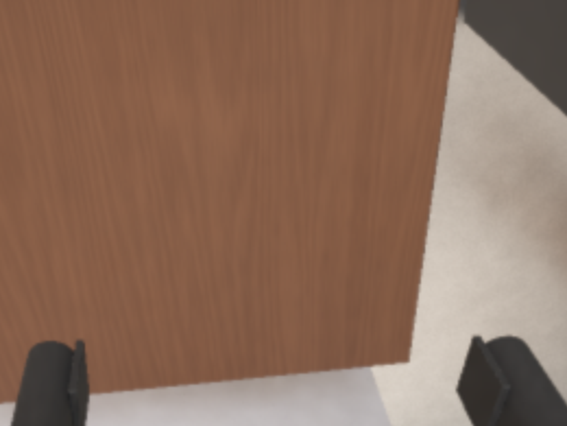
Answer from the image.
distance to the spot at (465, 215) minus distance to the spot at (5, 86) (m) = 0.95
depth to the spot at (129, 27) (m) = 0.34
d(the spot at (129, 27), the spot at (5, 86)) (m) = 0.07
range to the spot at (487, 226) (m) = 1.32
the spot at (33, 241) z distance from camera (m) = 0.40
